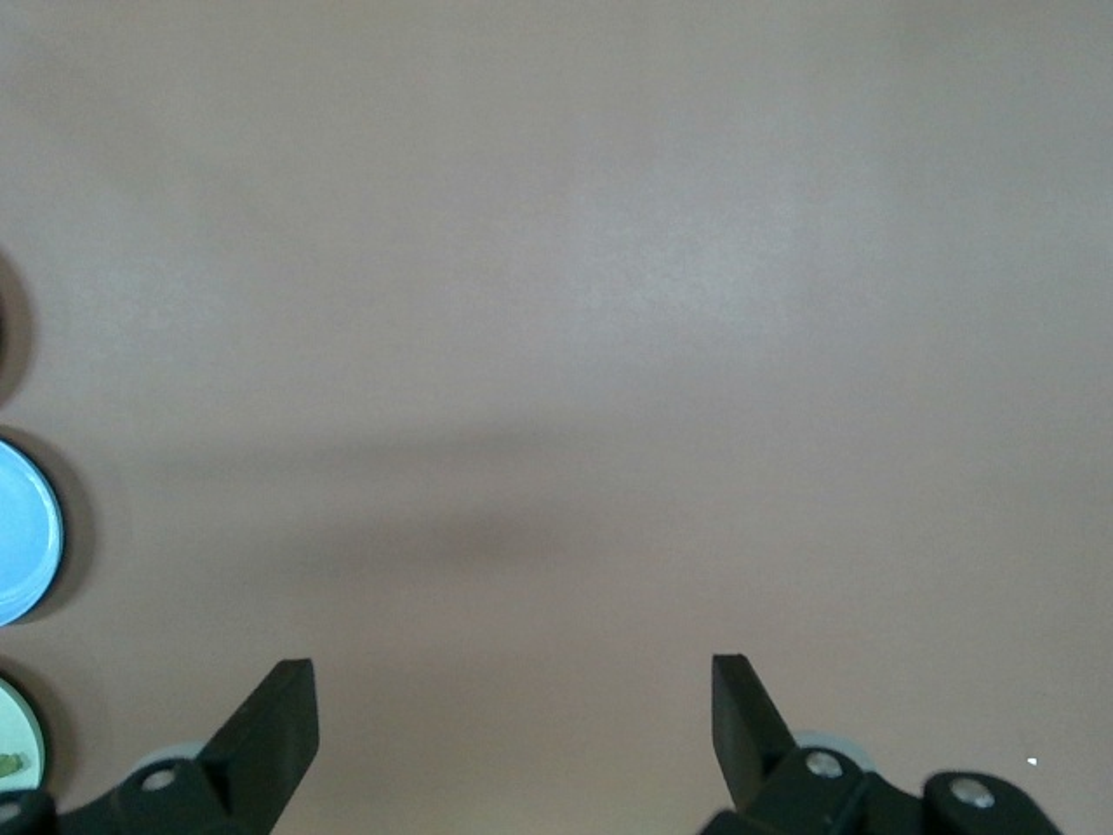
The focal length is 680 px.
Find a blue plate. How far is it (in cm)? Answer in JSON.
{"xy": [28, 505], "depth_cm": 63.2}
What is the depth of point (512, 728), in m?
0.660
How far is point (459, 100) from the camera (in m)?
0.590
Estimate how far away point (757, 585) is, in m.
0.635
